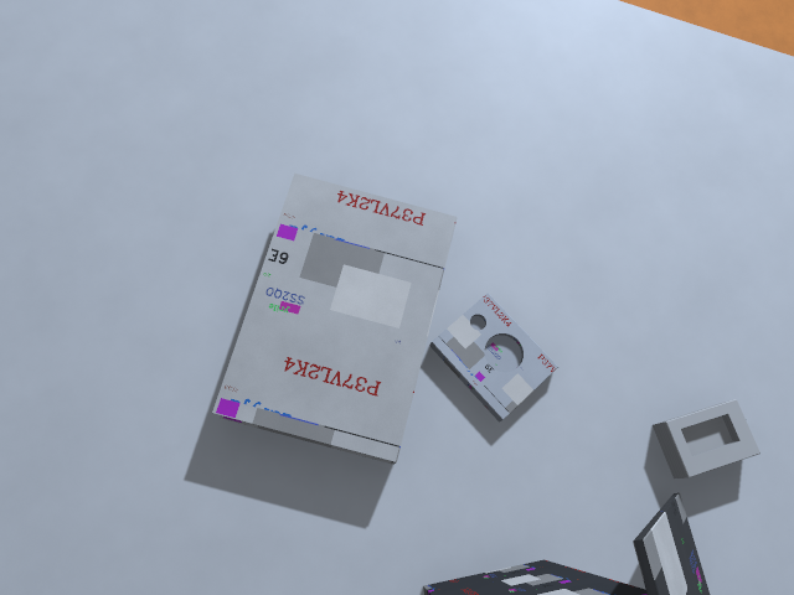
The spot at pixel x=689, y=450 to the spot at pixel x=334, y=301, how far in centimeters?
Roughly 29cm.
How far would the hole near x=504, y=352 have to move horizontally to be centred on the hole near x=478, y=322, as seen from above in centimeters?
Roughly 3cm.
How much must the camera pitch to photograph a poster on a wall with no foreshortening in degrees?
Roughly 72 deg.
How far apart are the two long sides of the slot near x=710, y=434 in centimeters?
Roughly 2cm.
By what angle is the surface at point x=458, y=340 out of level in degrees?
Roughly 0 deg.
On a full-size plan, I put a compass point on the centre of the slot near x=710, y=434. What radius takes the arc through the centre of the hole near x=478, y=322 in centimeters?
Roughly 19cm.
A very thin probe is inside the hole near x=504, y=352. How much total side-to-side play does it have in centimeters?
Roughly 3cm.
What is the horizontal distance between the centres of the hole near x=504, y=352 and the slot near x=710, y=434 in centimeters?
Roughly 16cm.
